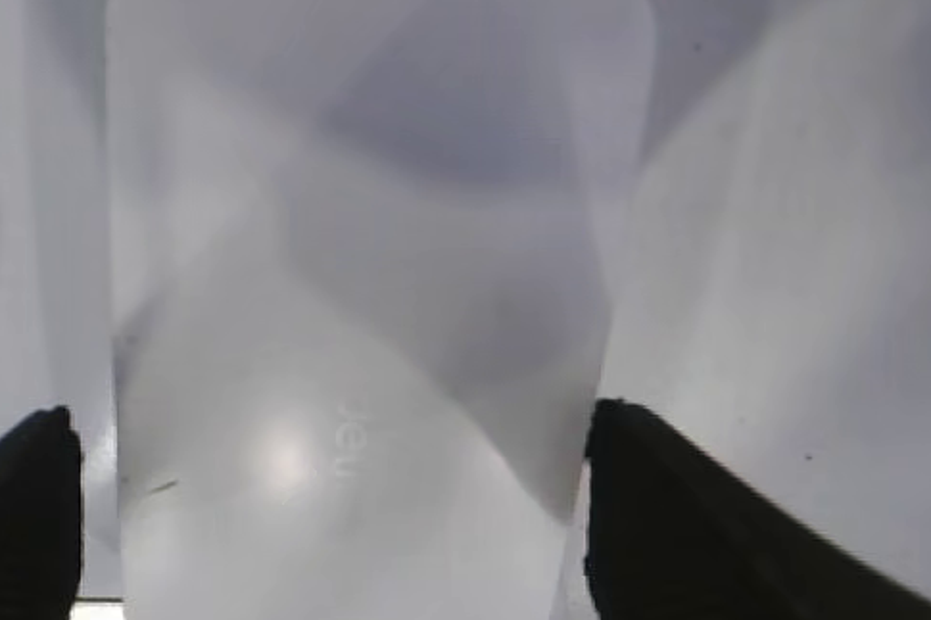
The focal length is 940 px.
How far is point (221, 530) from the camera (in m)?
0.130
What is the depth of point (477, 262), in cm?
11.4
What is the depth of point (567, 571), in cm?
19.3
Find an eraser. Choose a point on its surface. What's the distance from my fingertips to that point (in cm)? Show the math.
Where the fingertips would meet: at (331, 465), depth ≈ 12.1 cm
Eraser: at (375, 190), depth ≈ 11.2 cm
Ahead = object depth − fingertip depth = 11.2 − 12.1 = -0.9 cm
Right of the fingertips ≈ 0.5 cm
Down from the fingertips ≈ -3.5 cm
Total distance = √(ahead² + right² + down²) = √((-0.9)² + 0.5² + (-3.5)²) = 3.6 cm
